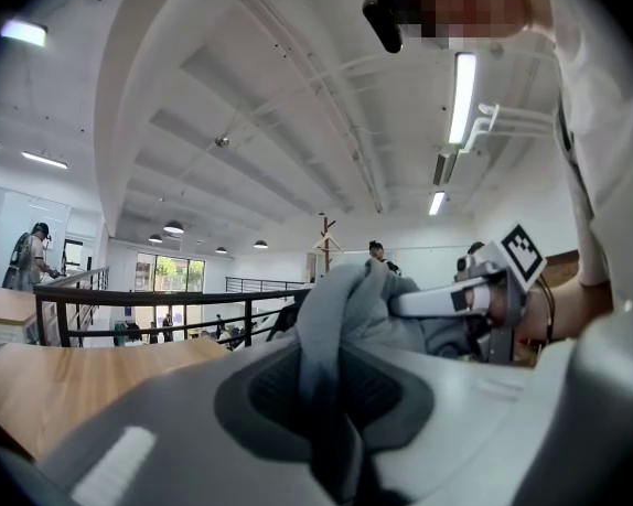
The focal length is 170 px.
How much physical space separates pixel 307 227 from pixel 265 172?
8.491 feet

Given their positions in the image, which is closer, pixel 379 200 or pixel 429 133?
pixel 429 133

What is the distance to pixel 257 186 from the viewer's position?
4420 mm

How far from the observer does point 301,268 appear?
19.408ft

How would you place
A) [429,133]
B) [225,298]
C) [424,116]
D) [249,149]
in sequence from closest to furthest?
[225,298]
[424,116]
[429,133]
[249,149]

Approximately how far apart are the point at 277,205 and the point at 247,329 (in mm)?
4867

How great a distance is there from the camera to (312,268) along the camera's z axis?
5.867m

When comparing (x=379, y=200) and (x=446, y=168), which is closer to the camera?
(x=446, y=168)

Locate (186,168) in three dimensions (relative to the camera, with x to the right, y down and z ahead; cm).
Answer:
(-317.9, -209.1, 323.5)

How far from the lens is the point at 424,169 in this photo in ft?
10.414

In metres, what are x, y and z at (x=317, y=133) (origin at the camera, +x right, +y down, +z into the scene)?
(0.008, -2.160, 2.647)

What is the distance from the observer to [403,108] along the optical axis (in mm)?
1849

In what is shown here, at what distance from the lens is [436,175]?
2423 millimetres

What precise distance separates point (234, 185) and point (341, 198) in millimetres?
3277

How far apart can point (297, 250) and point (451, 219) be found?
5432 millimetres

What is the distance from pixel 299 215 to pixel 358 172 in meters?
3.250

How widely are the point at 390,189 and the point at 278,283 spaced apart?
481.4 centimetres

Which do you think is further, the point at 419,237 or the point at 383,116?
the point at 419,237

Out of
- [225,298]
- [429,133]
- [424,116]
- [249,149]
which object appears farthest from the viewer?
[249,149]

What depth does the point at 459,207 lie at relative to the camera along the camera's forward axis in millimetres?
4188

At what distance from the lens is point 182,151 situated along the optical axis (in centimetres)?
269.3

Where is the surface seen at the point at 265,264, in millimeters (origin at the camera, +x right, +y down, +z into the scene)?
(-1960, 422, 6211)

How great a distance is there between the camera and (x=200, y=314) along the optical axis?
21.807 feet
